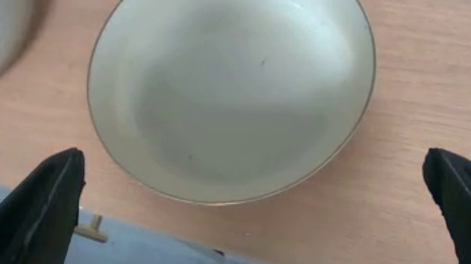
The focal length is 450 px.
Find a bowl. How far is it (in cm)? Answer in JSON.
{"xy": [230, 83], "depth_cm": 24.6}
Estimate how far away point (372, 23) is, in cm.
24.7
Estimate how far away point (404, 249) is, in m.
0.204
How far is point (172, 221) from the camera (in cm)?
22.3
